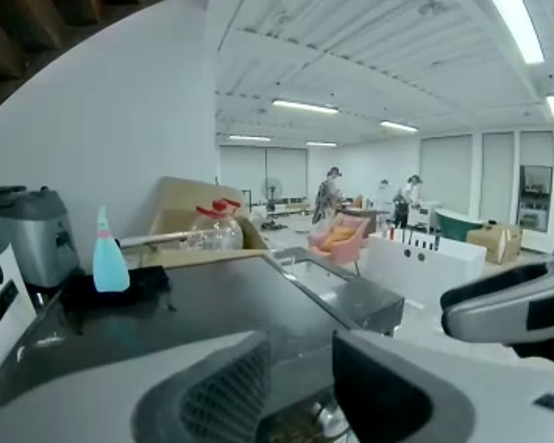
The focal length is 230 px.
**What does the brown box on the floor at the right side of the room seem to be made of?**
It seems to be made of cardboard.

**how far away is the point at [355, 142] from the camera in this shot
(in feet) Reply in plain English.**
About 19.2 ft from the camera.

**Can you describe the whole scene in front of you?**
I see a large, bright room with white walls and strip lights on the ceiling. A dark, glossy surface is close to me, with a light blue, cone-shaped object and a clear container with red parts near it. Further back there are people, a pink chair, a fan and some boxes.

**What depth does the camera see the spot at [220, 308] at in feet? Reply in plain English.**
It's 1.5 ft away.

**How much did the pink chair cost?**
I can't tell what the pink chair cost from this photo.

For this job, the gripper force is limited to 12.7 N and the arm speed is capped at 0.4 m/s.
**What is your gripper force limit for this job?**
My gripper force limit for this job is 12.7 N.

